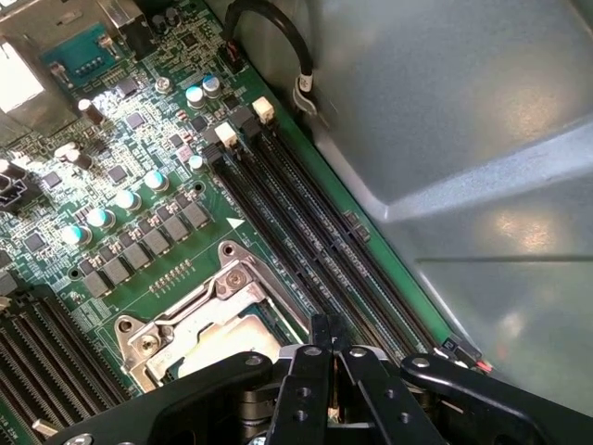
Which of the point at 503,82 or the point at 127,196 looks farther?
the point at 127,196

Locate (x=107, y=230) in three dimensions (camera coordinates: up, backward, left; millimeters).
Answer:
(-2, -163, 85)

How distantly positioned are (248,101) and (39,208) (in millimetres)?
107

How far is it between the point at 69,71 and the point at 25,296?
0.100 m

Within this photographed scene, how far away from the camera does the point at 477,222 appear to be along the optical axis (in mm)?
106

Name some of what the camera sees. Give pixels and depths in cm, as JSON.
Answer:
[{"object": "cpu", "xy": [230, 342], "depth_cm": 15.8}]

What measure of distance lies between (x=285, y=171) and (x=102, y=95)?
9.3 centimetres

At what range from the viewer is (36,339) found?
0.498 ft

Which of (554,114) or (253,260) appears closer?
(554,114)

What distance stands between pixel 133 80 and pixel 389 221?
0.137 meters

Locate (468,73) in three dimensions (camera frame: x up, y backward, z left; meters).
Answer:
(0.035, -0.082, -0.039)

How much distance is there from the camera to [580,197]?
0.236ft

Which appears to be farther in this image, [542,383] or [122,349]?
[122,349]

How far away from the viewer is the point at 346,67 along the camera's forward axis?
0.122 metres

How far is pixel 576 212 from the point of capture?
0.075m

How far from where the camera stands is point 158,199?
0.167m

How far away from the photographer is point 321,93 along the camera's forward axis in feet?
0.492

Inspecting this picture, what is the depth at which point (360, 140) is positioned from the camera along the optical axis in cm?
14.8
